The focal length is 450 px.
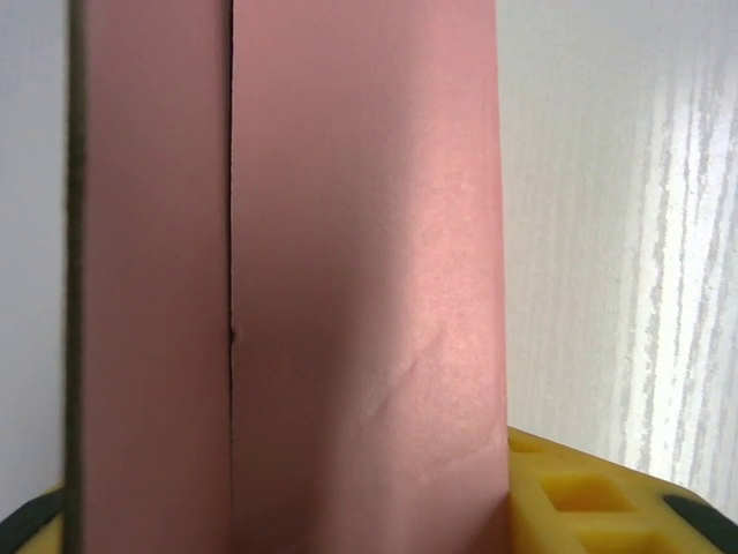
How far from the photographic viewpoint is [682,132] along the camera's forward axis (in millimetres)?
150

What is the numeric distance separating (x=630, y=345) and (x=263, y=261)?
0.443ft

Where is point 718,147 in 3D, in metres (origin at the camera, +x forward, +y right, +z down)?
(0.148, 0.117, -0.043)

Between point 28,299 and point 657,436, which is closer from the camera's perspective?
point 657,436

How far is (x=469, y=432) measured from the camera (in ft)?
0.224

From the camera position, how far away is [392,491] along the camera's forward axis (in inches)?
2.69

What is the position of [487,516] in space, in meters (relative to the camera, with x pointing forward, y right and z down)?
(0.067, 0.018, 0.036)

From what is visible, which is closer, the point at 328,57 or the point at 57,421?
the point at 328,57

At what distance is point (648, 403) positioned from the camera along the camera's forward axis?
151 millimetres

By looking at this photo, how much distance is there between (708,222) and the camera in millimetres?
148

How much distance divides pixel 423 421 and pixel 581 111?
13.5cm

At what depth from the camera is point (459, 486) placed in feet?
0.222

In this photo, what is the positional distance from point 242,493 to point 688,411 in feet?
0.486

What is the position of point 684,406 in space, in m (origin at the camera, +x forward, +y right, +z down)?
(0.149, 0.106, 0.043)

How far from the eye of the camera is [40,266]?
19.5cm

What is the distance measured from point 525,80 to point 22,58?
214 mm

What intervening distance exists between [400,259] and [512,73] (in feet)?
0.403

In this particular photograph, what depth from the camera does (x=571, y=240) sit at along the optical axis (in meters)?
0.156

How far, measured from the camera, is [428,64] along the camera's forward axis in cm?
6.9

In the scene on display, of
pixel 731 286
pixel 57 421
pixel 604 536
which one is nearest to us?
pixel 604 536

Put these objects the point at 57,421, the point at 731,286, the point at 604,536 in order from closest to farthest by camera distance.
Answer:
the point at 604,536, the point at 731,286, the point at 57,421

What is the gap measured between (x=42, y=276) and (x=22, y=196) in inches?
1.44

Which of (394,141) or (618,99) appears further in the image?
(618,99)
